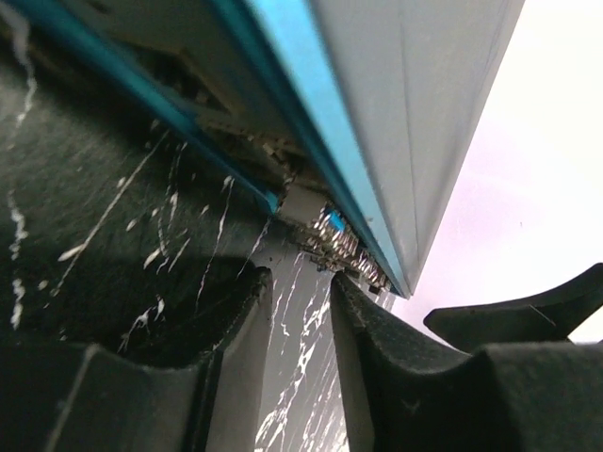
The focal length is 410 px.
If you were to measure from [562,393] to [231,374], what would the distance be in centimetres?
7.4

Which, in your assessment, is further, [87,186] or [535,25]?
[535,25]

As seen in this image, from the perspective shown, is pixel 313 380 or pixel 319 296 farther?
pixel 313 380

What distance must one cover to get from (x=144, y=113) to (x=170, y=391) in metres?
0.050

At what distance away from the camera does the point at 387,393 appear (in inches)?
2.72

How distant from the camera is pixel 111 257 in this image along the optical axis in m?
0.081

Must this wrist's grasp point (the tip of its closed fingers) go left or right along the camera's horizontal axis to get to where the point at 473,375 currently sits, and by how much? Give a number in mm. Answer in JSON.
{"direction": "right", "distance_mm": 18}

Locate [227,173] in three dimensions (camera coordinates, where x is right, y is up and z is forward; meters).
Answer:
(-0.019, 0.014, 0.106)

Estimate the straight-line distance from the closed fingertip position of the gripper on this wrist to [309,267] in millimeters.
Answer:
53

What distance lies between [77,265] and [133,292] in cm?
1.8

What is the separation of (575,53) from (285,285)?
69.2 centimetres

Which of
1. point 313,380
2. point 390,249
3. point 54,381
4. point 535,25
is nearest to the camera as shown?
point 54,381

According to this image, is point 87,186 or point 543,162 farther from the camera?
point 543,162

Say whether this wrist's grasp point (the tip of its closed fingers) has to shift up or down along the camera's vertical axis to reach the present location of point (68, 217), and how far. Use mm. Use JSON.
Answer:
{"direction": "up", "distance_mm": 21}

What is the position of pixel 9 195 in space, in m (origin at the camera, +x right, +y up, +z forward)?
(-0.042, 0.004, 0.059)

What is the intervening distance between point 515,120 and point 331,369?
1.916 ft

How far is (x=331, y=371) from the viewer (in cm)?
37.2

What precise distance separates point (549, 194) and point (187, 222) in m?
0.739

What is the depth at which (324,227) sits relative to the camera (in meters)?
0.084

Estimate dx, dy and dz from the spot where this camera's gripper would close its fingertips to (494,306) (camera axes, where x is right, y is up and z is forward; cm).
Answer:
(12.5, -3.3, 11.1)

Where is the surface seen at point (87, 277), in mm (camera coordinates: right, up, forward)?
(-41, -10, 77)

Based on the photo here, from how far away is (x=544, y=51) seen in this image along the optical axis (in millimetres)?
648

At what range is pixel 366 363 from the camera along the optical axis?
0.088 meters

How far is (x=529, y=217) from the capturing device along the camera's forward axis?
692 millimetres

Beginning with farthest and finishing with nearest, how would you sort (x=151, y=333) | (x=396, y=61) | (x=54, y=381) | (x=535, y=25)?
(x=535, y=25) > (x=151, y=333) > (x=396, y=61) > (x=54, y=381)

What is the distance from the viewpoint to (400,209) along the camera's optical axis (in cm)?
11.1

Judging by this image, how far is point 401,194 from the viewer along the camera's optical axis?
4.10 inches
